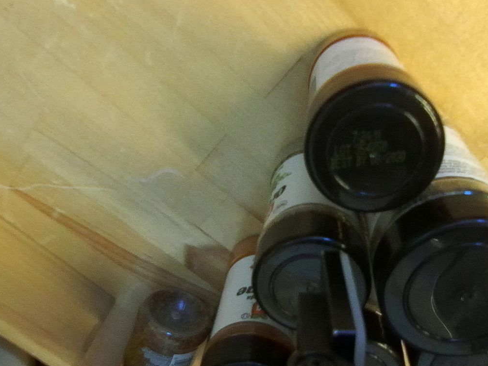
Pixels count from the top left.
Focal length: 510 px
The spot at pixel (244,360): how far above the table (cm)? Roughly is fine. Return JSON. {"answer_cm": 10}
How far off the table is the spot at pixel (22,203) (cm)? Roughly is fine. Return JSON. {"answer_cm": 0}
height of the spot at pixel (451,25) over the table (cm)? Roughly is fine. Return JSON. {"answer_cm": 0}
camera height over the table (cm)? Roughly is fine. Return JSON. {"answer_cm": 26}
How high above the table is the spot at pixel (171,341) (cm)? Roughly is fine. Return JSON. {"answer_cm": 4}
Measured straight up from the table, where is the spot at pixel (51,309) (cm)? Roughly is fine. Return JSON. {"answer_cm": 4}
